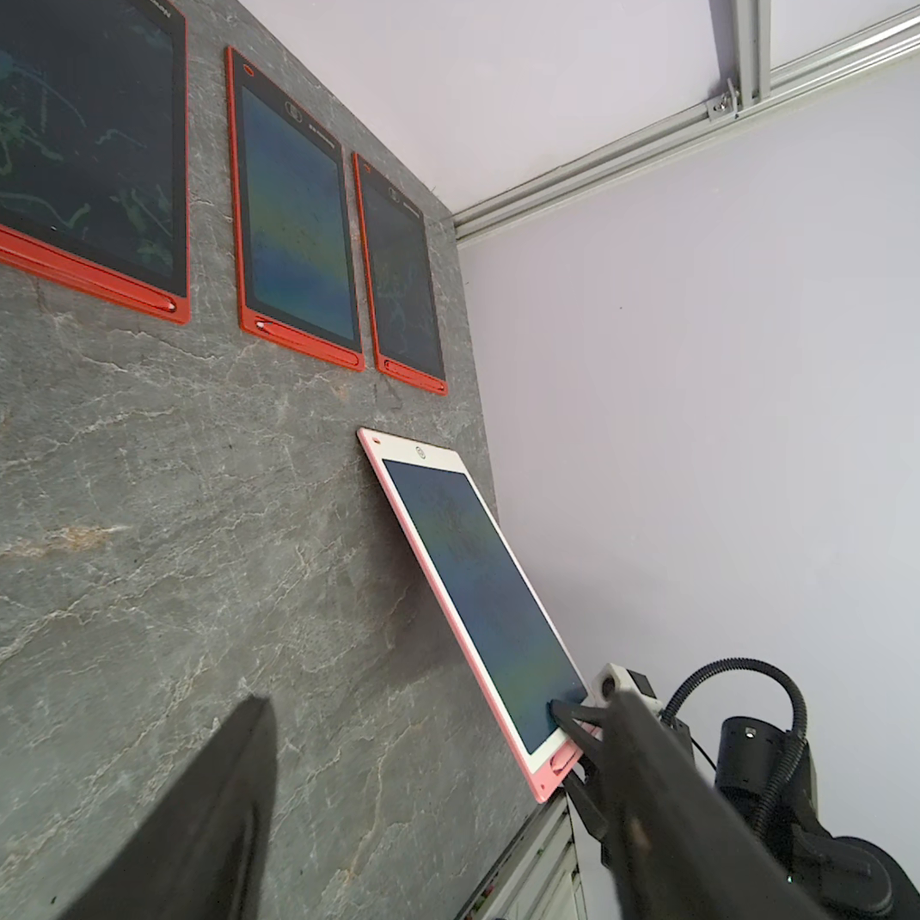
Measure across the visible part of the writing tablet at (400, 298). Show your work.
Physical size ~ 22.3 cm
Edge pixels: (384, 176), (412, 384)
Apparent size = sqrt((412 - 384)**2 + (384 - 176)**2) = 210 px
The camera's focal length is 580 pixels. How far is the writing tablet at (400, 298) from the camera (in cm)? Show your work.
Distance from the camera = focal length * physical size / apparent size = 580 * 22.3 / 210 = 61.6 cm
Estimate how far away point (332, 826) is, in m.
0.369
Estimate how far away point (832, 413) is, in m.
0.643
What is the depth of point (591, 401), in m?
0.766
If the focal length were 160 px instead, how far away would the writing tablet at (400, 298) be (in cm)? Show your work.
Distance from the camera = focal length * physical size / apparent size = 160 * 22.3 / 210 = 17.0 cm
